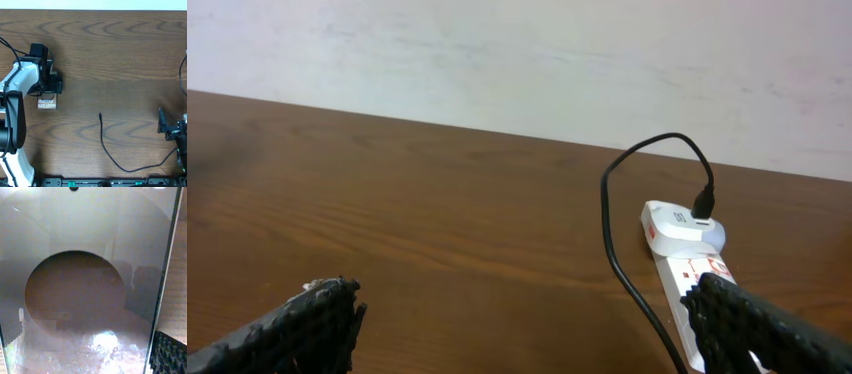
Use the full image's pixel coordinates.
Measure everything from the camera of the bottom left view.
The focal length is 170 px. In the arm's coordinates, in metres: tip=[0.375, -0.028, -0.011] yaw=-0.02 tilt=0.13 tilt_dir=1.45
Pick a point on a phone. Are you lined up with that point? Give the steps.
Phone: pixel (76, 291)
Going straight down, the gripper lands at: (67, 340)
Gap right in the picture ≈ 0.003 m
Gap up in the picture ≈ 0.034 m
Picture right, in the arm's axes = (cos(yaw), sin(yaw)) = (cos(-0.02), sin(-0.02)) = (1.000, -0.020)
Picture up, in the arm's axes = (-sin(yaw), cos(yaw)) = (0.020, 1.000)
Move = gap right · picture right + gap up · picture up = 0.003 · (1.000, -0.020) + 0.034 · (0.020, 1.000) = (0.004, 0.034) m
New position = tip + move = (0.375, -0.028) + (0.004, 0.034) = (0.379, 0.006) m
Distance to move = √(0.004² + 0.034²) = 0.034 m
Lined up (within 0.02 m)? 0.034 ≥ 0.02, so no
